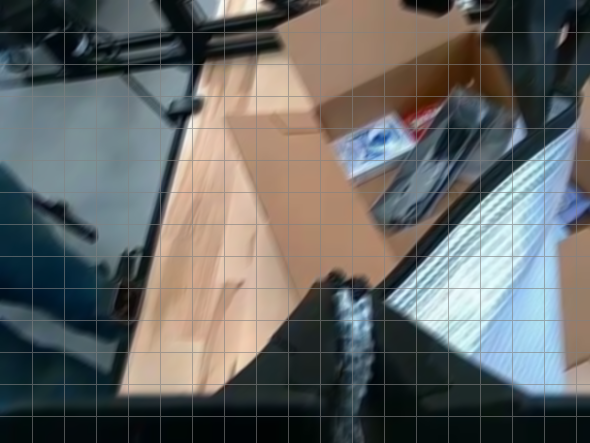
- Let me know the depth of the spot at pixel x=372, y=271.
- Its depth is about 399 mm.
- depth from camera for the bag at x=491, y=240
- 135 mm from the camera.
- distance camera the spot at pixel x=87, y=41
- The depth is 816 mm.
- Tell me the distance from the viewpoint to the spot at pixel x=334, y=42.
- The depth is 507 mm.
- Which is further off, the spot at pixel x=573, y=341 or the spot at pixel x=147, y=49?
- The spot at pixel x=147, y=49 is deeper.
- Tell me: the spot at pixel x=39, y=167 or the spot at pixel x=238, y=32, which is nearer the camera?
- The nearer one is the spot at pixel x=238, y=32.
